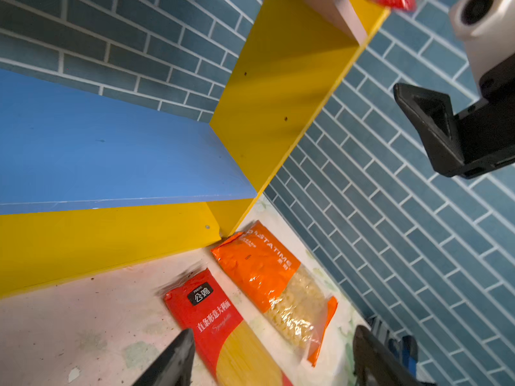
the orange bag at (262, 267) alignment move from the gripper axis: 1.6 centimetres left, 20.1 centimetres down
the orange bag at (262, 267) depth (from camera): 43.2 centimetres
